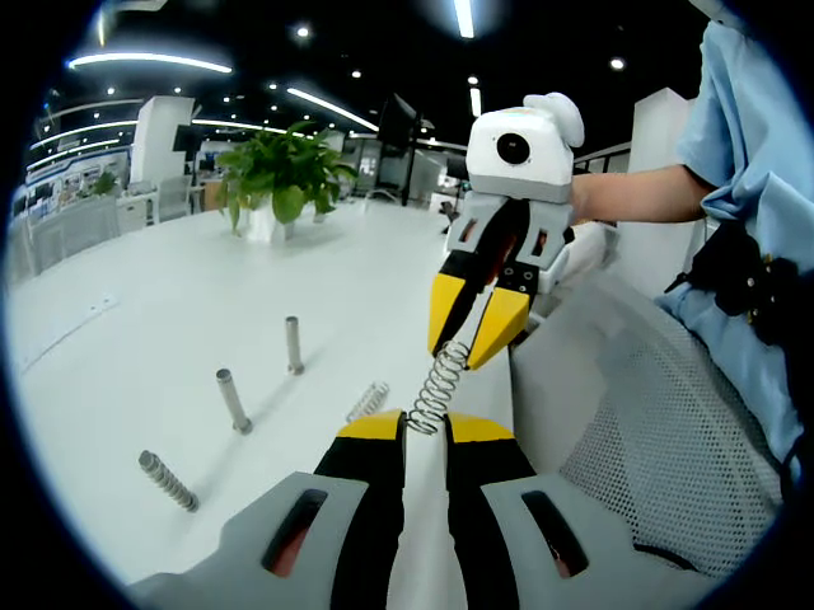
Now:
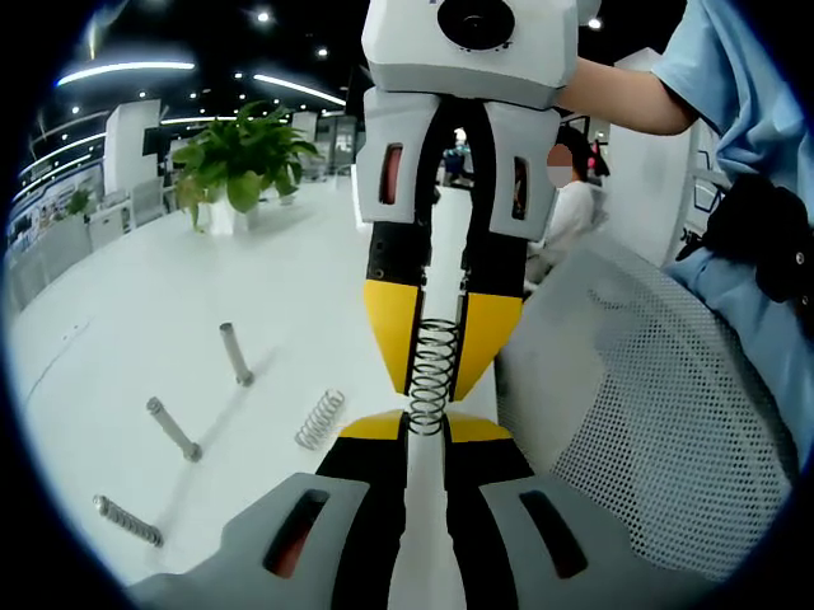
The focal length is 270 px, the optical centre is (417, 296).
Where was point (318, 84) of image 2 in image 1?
[348, 105]
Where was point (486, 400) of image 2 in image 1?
[503, 407]
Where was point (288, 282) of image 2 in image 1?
[329, 293]
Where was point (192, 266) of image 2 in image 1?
[232, 265]
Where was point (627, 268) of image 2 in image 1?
[624, 301]
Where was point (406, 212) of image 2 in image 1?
[472, 248]
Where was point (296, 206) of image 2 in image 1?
[328, 225]
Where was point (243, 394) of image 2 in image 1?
[294, 381]
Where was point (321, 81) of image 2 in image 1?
[351, 102]
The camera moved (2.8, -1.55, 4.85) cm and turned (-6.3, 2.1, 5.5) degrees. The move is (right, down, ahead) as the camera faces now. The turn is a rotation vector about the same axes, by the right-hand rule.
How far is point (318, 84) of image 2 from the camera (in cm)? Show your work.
Match in image 1: (348, 105)
Lens distortion: too large to triangulate
Depth ≈ 371.2 cm
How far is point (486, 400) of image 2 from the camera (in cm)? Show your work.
Match in image 1: (503, 407)
Lens distortion: too large to triangulate
Depth ≈ 21.2 cm
